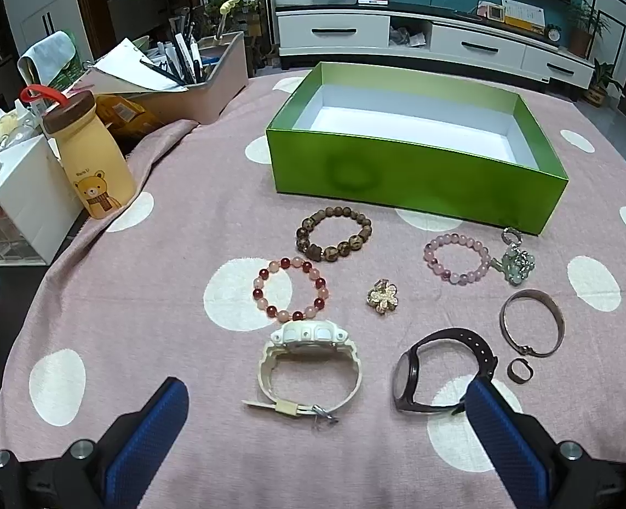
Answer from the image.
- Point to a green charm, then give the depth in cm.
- [517, 264], 25.6 cm
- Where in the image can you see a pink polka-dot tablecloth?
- [194, 209]
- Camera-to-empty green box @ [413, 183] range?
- Looks like 28.5 cm.
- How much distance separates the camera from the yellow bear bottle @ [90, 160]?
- Roughly 28.8 cm from the viewpoint.
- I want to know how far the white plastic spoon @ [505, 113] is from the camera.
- I don't see the white plastic spoon anywhere in the frame.
